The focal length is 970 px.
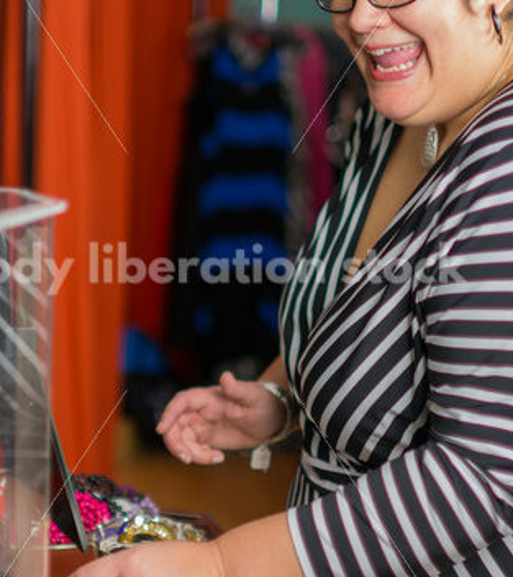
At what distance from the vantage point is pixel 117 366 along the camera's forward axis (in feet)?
9.37

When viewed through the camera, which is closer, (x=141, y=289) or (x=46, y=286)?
(x=46, y=286)

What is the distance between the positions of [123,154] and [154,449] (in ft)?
3.86

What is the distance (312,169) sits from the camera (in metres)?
3.22

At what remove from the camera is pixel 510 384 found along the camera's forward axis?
809mm

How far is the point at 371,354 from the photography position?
0.94 metres

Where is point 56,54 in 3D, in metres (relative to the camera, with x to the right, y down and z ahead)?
(-0.45, -0.52, 2.14)

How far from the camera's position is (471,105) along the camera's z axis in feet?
3.44

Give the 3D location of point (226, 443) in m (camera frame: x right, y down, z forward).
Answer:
(-0.04, 0.20, 1.26)

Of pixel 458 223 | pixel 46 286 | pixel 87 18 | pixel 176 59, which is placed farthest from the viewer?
pixel 176 59

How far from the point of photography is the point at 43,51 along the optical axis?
2.11 metres

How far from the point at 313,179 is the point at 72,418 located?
4.15 feet

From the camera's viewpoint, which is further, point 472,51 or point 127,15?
point 127,15

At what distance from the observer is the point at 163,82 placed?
336 centimetres

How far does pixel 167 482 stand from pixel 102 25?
154 centimetres

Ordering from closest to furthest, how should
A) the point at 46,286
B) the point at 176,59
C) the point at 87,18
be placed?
the point at 46,286, the point at 87,18, the point at 176,59

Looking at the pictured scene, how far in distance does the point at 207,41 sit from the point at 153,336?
1.09 meters

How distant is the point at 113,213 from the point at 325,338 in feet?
5.71

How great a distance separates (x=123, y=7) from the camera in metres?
2.59

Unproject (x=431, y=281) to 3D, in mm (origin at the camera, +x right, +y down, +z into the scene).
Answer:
(156, -7, 872)

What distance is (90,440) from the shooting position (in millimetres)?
2540

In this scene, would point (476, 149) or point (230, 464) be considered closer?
point (476, 149)

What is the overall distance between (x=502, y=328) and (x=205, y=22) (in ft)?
8.52
